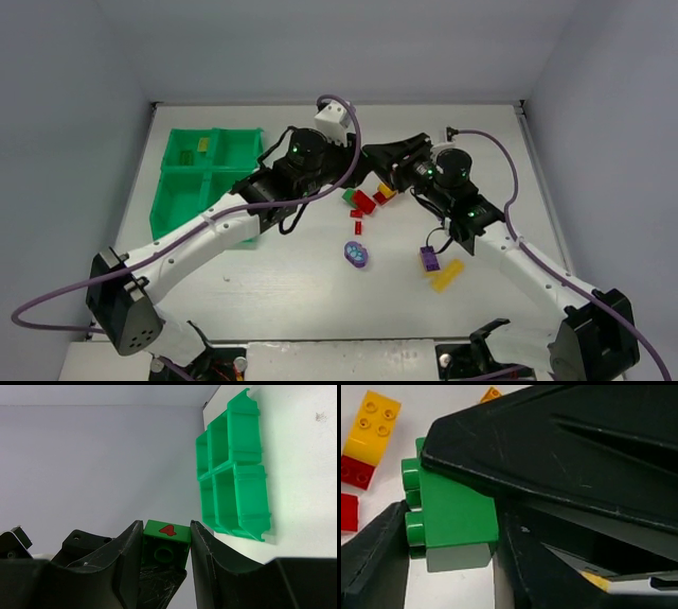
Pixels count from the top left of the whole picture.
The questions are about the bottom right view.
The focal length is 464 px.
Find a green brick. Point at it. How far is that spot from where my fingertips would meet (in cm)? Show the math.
Where the fingertips would meet: pixel (449, 515), depth ~ 14.9 cm
Green brick: pixel (454, 515), depth ~ 12.3 cm
Ahead = object depth - fingertip depth = 12.3 - 14.9 = -2.6 cm
Right of the fingertips ~ 0.2 cm
Down from the fingertips ~ -0.3 cm
Straight-line distance = sqrt(ahead**2 + right**2 + down**2) = sqrt((-2.6)**2 + 0.2**2 + (-0.3)**2) = 2.6 cm
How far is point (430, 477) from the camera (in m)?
0.13
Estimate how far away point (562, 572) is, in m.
0.09
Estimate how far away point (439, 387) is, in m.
0.48
